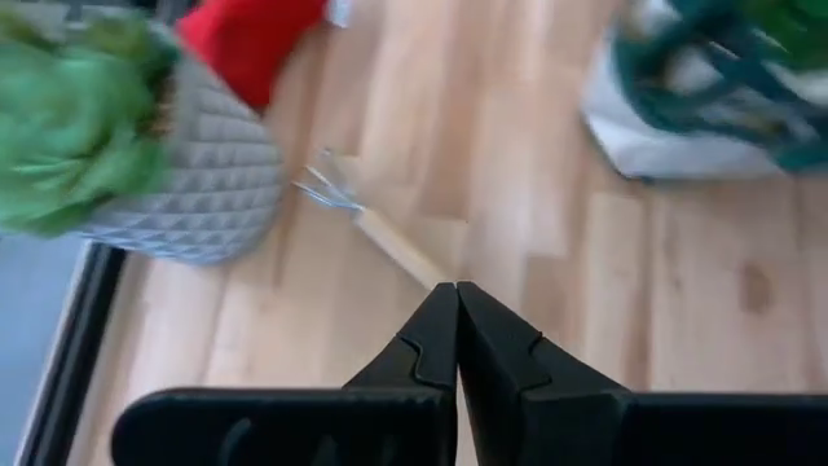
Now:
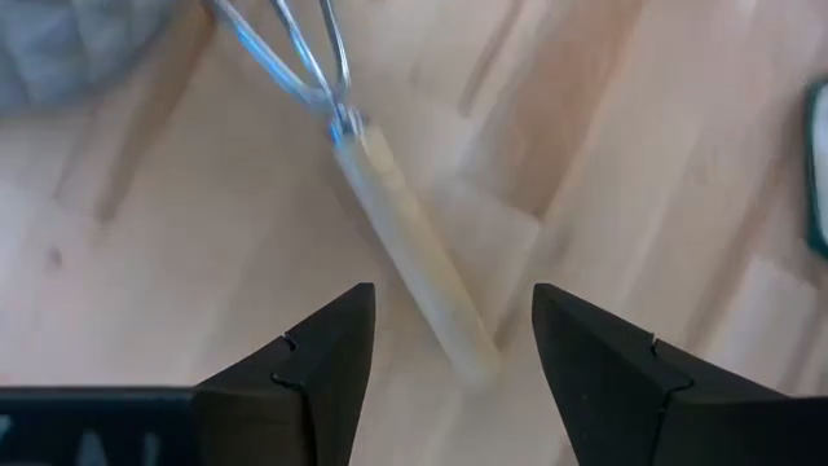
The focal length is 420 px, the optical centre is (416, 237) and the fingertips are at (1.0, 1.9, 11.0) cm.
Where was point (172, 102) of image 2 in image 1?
[287, 230]
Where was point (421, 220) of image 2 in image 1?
[398, 237]
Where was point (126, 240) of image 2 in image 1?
[289, 293]
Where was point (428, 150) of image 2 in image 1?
[398, 207]
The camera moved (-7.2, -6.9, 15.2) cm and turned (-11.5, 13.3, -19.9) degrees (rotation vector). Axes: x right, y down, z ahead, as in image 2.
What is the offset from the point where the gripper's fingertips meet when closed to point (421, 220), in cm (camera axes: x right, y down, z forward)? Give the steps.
Same point in image 1: (398, 237)
Lens distortion: small
Corrected for the turn = (398, 237) rotated by (11.5, -13.3, 19.9) degrees = (314, 127)
Disparity in x = 314 − 421 = -107 px
Pixels from centre = 314 − 416 = -102 px
Depth = (focal length × move right − pixels from centre × move ahead) ÷ disparity = (420 × (-7.2) − (-102) × 15.2) ÷ (-107) = (-3024 − (-1550.4)) ÷ (-107) = -1473.6 ÷ (-107) = 13.8 cm
Right of the camera = (x − centre x) × depth ÷ focal length = (421 − 416) × 13.8 ÷ 420 = 0.2 cm
Down from the camera = (y − centre y) × depth ÷ focal length = (220 − 237) × 13.8 ÷ 420 = -0.6 cm
Offset = (right, down, depth) − fingertips = (0.2, -0.6, 13.8) − (1.0, 1.9, 11.0) = (-0.8, -2.5, 2.8) cm
Between the fingers? no
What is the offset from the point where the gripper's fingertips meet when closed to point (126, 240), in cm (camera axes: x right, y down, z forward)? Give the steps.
Same point in image 1: (289, 293)
Lens distortion: small
Corrected for the turn = (289, 293) rotated by (11.5, -13.3, 19.9) degrees = (175, 141)
Disparity in y = 141 − 240 = -99 px
Pixels from centre = 141 − 237 = -96 px
Depth = (focal length × move down − pixels from centre × move ahead) ÷ disparity = (420 × (-6.9) − (-96) × 15.2) ÷ (-99) = (-2898 − (-1459.2)) ÷ (-99) = -1438.8 ÷ (-99) = 14.5 cm
Right of the camera ≈ -10.2 cm
Down from the camera ≈ 0.1 cm
Offset = (right, down, depth) − fingertips = (-10.2, 0.1, 14.5) − (1.0, 1.9, 11.0) = (-11.2, -1.8, 3.5) cm
Between the fingers? no
